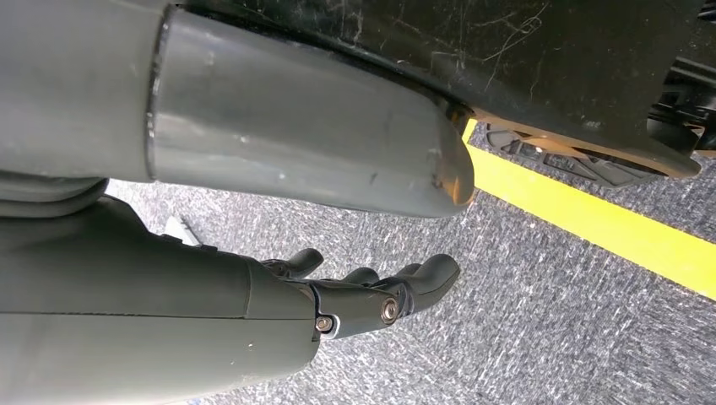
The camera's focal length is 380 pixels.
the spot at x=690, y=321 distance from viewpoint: 433 millimetres.
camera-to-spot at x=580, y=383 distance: 489 millimetres.
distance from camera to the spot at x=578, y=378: 491 millimetres.
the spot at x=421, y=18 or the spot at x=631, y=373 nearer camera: The spot at x=421, y=18.
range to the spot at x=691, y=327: 432 millimetres.
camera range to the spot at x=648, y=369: 451 millimetres.
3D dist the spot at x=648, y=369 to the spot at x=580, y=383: 79 millimetres.
